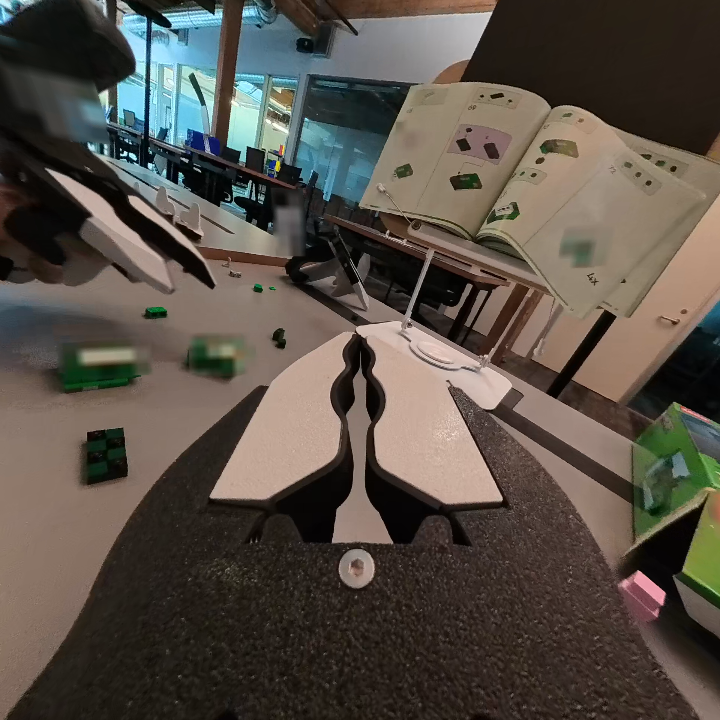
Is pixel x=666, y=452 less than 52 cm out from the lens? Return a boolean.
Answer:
true
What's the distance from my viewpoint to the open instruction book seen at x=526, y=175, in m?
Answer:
The depth is 0.335 m.
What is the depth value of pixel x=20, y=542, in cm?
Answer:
Approximately 12.4 cm.
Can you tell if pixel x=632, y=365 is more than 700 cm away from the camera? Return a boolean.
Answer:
false
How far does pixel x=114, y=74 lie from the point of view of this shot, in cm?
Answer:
It's about 20.4 cm away.
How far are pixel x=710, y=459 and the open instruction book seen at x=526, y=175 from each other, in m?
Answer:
Best guess: 0.315 m.
